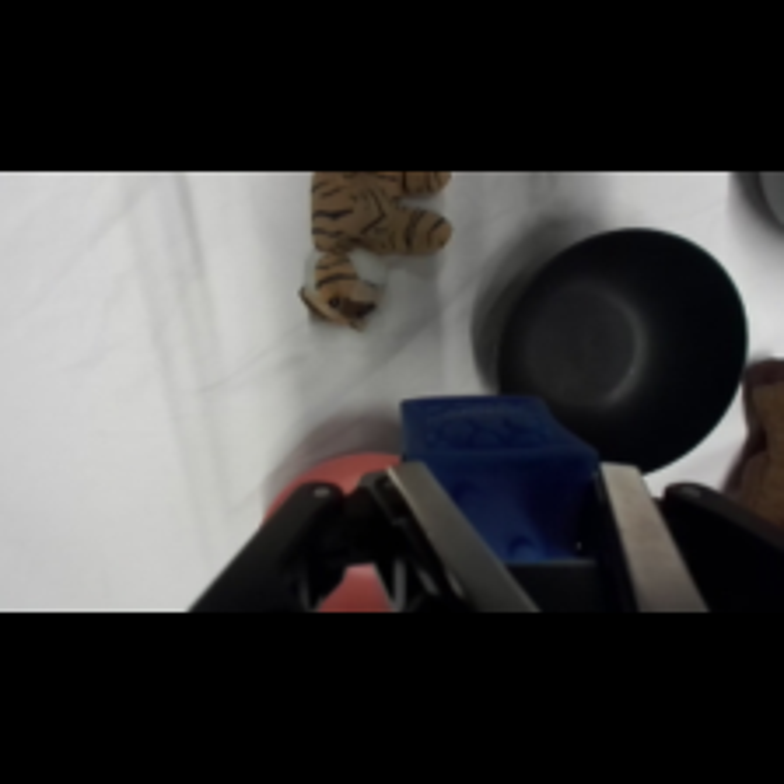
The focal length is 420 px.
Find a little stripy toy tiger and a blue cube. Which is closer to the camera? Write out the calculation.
Little stripy toy tiger: pixel (372, 236), depth ≈ 29.8 cm
Blue cube: pixel (498, 470), depth ≈ 11.9 cm
Depths: 11.9 < 29.8
Closer: blue cube
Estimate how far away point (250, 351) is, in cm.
34.0
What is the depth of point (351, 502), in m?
0.111
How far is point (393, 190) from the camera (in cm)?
29.6
